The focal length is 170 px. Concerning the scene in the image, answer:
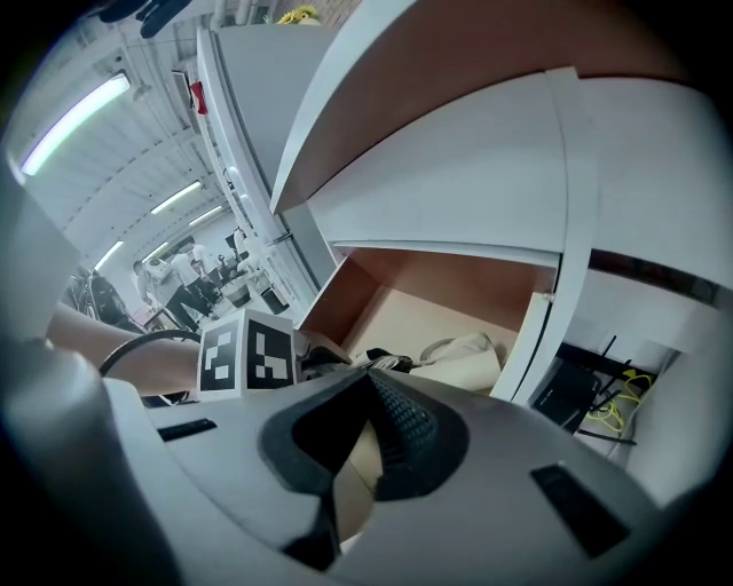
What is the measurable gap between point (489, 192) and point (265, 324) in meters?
0.181

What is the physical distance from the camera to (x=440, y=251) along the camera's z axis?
122 millimetres

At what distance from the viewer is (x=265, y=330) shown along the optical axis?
0.430 feet

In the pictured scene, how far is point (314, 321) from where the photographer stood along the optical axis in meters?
0.307

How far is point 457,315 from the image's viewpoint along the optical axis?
0.218 metres

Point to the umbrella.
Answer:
(464, 357)

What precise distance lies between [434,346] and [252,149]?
590 millimetres

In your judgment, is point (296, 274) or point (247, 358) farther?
point (296, 274)

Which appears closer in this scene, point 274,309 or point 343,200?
point 343,200

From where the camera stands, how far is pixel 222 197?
399.2 centimetres

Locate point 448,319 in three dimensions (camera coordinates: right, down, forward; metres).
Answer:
(0.110, 0.048, 0.225)

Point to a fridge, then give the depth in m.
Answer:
(247, 172), 0.341 m

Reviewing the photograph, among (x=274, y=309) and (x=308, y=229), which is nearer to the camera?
(x=308, y=229)

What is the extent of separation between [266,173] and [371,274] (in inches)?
15.18

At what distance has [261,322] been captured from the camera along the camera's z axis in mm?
131

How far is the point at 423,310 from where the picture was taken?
262 mm

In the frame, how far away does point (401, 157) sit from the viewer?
9.6cm

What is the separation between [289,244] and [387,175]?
1.349 feet

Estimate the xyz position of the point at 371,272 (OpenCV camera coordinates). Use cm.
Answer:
(0.5, -2.3, 32.8)
